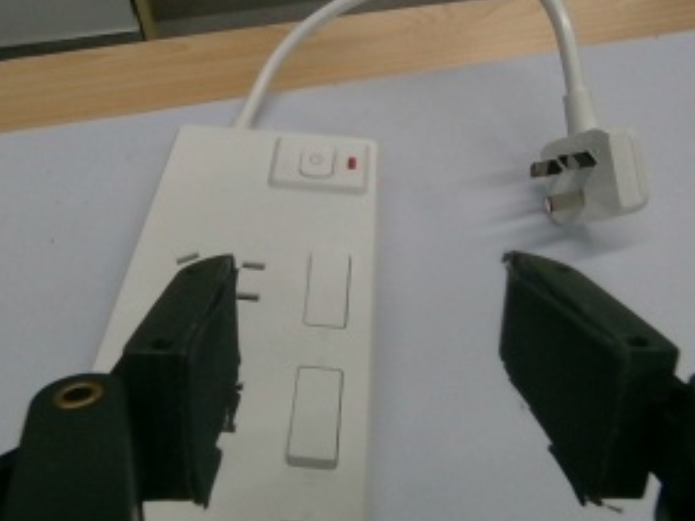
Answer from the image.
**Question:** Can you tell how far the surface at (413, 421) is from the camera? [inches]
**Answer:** 7.3 inches

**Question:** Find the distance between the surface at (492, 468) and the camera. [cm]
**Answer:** 17.8 centimetres

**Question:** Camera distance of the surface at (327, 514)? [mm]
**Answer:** 142 millimetres

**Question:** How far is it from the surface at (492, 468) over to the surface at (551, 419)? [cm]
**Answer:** 10.0 centimetres

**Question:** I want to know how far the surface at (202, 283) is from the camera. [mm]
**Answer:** 89 millimetres

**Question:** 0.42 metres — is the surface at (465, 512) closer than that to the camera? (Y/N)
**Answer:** Y

